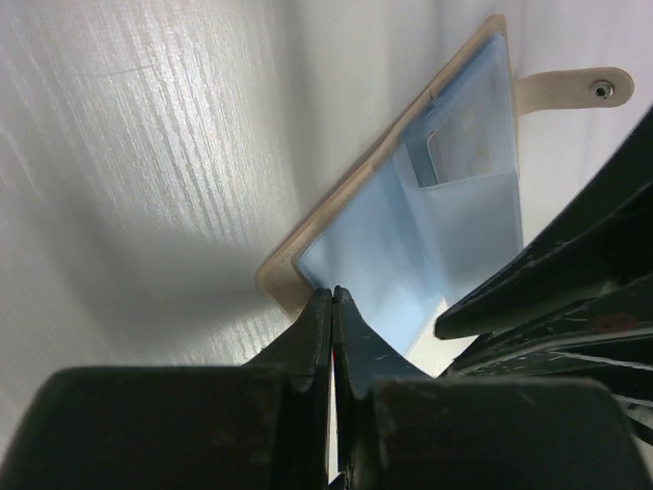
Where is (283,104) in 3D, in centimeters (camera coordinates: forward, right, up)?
(11.9, -1.2, 4.1)

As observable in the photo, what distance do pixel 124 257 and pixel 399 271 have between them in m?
0.116

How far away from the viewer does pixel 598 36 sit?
10.39 inches

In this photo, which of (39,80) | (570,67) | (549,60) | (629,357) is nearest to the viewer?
(39,80)

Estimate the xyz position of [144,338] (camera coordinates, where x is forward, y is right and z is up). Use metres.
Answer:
(0.113, -0.051, -0.026)

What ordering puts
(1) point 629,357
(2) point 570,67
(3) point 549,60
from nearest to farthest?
(1) point 629,357 < (3) point 549,60 < (2) point 570,67

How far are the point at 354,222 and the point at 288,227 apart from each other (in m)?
0.029

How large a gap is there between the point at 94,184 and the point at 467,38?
15.4 centimetres

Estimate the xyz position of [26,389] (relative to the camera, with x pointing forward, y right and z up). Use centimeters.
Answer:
(9.6, -7.1, -3.4)

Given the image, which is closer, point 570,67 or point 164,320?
point 164,320

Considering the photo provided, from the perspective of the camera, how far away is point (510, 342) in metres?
0.134

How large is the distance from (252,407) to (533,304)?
0.437 feet

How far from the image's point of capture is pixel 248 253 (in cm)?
12.8

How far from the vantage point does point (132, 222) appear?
101 mm

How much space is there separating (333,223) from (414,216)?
47 mm

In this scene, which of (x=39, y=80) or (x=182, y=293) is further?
(x=182, y=293)

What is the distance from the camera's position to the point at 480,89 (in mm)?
174

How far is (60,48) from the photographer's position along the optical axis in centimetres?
8.1

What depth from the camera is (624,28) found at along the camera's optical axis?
0.292 metres

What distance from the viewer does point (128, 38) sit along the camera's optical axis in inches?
3.45

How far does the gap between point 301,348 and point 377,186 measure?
83mm

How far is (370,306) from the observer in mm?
175
